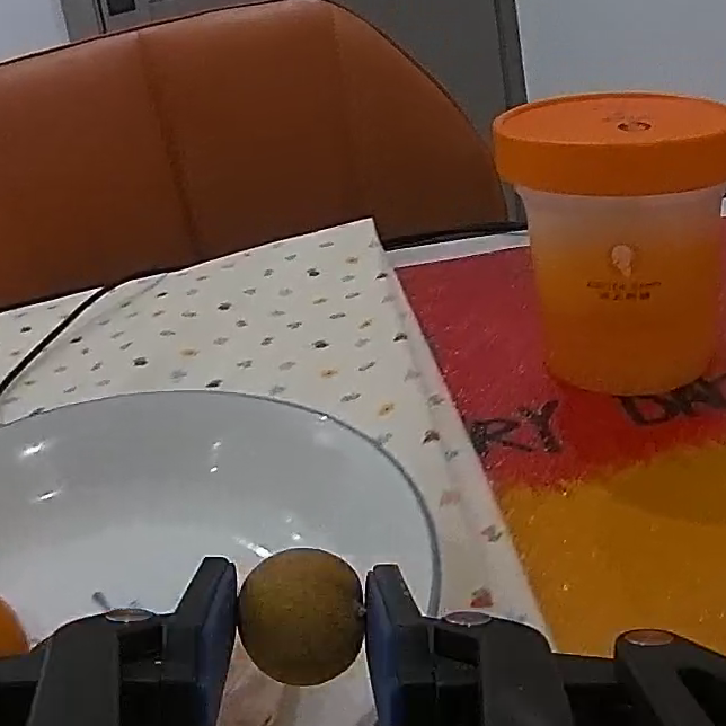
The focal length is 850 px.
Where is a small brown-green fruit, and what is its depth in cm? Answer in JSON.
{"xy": [302, 618], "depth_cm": 11.9}
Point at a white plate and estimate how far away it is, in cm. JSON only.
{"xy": [373, 469], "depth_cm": 23.4}
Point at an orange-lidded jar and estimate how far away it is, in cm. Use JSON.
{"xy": [621, 244], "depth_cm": 28.3}
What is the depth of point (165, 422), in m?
0.285
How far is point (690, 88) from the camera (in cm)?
97.3
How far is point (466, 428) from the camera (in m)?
0.316
